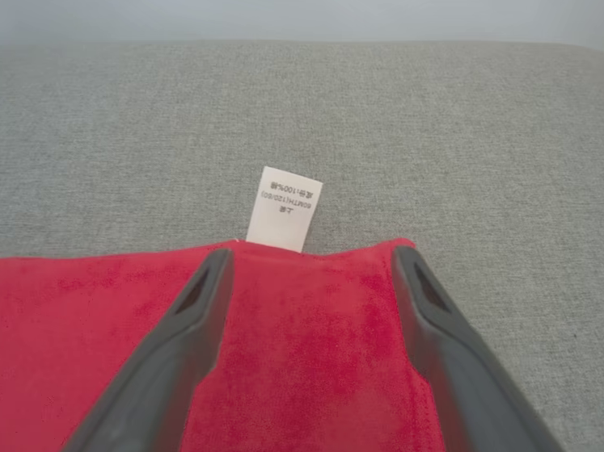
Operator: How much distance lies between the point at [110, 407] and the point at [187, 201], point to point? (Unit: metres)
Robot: 0.145 metres
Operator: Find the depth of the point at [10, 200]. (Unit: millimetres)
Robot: 199 millimetres
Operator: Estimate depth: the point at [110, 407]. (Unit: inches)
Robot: 2.5 inches
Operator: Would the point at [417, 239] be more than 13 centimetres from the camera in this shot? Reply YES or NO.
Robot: YES
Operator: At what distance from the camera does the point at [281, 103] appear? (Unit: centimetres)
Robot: 24.6 centimetres
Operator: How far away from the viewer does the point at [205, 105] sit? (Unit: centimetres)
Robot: 24.3 centimetres
